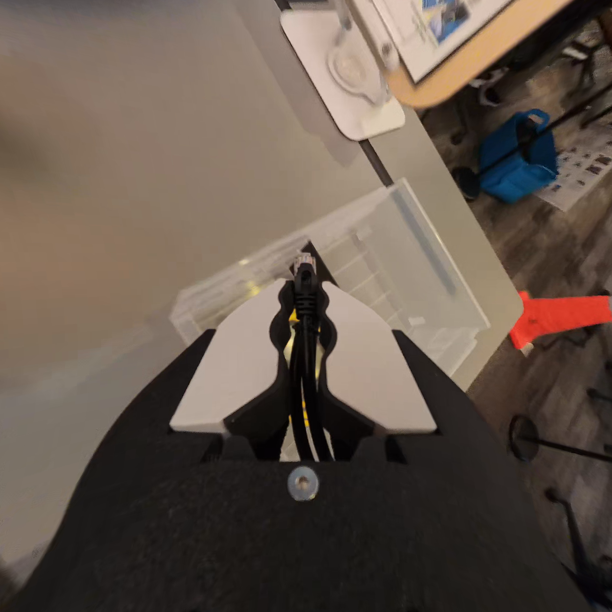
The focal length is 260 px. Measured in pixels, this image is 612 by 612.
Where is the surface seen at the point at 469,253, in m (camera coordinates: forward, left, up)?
(0.492, -0.312, 0.100)

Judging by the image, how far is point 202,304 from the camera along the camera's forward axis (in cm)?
24.7

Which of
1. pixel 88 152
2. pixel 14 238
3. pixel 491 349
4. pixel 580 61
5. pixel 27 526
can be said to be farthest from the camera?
pixel 580 61

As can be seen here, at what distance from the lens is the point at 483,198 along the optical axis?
5.702 ft

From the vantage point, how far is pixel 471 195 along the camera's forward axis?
1.628 meters

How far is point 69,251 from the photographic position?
24.7 centimetres

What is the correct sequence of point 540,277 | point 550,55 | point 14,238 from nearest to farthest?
point 14,238 < point 550,55 < point 540,277

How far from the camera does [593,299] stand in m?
1.318

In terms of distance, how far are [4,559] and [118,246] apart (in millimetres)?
267

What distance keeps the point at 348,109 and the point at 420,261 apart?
29.1 cm

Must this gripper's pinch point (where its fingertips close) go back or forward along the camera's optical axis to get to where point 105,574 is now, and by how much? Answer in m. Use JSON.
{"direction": "back", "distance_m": 0.104}

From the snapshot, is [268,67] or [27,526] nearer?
[27,526]

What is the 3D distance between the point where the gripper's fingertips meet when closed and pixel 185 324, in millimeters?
143

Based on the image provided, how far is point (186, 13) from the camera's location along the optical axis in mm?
343

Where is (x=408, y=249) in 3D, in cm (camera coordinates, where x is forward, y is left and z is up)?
(34.7, -13.8, 7.6)

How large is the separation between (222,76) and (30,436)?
455 mm

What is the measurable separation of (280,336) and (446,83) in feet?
1.179

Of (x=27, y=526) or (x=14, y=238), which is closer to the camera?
(x=27, y=526)

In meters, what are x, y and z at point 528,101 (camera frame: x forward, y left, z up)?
(2.244, -1.949, 1.784)

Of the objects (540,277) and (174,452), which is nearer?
(174,452)

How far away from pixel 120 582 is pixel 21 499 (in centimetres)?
28.5

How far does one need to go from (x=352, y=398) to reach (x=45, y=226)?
32.8 centimetres

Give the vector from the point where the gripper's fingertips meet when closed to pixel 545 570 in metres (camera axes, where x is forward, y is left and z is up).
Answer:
(-0.101, -0.040, -0.054)

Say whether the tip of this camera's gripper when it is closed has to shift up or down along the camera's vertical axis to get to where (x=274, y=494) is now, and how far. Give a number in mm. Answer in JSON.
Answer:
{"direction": "down", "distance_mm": 45}

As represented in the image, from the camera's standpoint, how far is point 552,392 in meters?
1.670

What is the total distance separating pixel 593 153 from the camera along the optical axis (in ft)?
4.967

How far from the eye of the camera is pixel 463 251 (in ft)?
1.594
